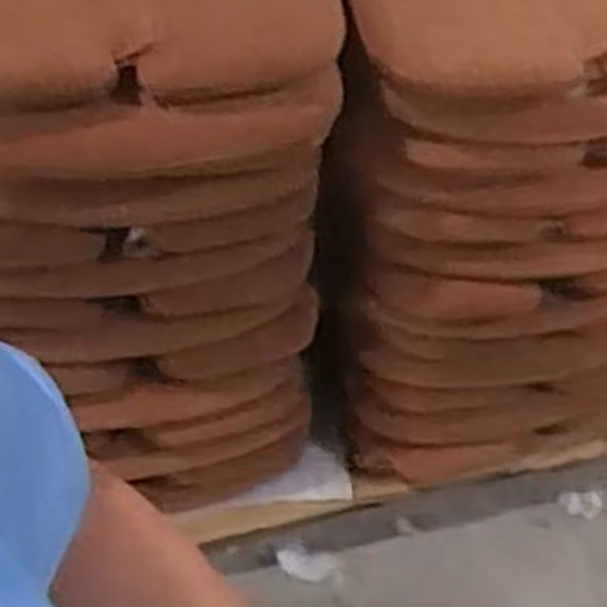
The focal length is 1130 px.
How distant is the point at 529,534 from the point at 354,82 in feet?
2.627

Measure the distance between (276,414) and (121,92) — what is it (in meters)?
0.521

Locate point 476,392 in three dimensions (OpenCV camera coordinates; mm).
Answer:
(222, 114, 1461)

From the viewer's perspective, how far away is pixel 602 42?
1135mm

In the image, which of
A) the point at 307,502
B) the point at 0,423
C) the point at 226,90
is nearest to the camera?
the point at 0,423

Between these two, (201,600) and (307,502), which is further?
(307,502)

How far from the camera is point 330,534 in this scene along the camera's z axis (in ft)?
5.400

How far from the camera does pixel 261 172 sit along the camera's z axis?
3.612 feet

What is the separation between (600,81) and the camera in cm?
113.4

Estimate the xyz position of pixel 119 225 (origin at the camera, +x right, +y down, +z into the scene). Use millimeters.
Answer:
(-182, -78, 1126)

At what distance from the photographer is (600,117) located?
115.9cm

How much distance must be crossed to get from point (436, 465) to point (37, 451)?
3.796 feet

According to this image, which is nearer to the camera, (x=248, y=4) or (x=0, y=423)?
(x=0, y=423)

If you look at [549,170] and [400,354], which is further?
[400,354]

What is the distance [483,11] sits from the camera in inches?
43.51

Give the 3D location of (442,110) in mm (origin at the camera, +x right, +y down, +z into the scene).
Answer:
(138, -193, 1121)

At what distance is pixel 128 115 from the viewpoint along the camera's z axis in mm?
1019

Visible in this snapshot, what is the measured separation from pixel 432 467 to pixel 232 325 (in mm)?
419

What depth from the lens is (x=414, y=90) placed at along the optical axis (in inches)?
43.62

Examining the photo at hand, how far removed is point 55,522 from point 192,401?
0.908 metres

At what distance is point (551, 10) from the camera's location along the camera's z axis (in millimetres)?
1117

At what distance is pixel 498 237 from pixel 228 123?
38.2cm

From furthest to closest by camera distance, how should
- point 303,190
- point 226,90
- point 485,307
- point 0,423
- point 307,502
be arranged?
point 307,502 > point 485,307 > point 303,190 > point 226,90 > point 0,423
